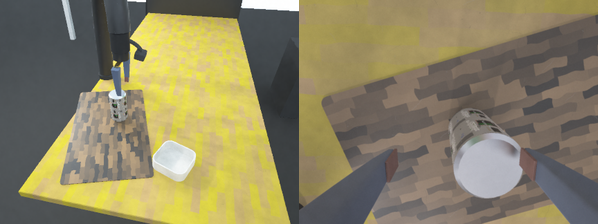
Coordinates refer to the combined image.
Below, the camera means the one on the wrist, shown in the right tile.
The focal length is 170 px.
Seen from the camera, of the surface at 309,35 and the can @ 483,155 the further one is the surface at 309,35.
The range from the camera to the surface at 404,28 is 9.3 inches.
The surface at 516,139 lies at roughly 10.9 inches from the camera.
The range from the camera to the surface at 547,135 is 10.9 inches.
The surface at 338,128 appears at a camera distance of 10.2 inches.
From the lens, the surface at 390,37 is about 9.3 inches away.
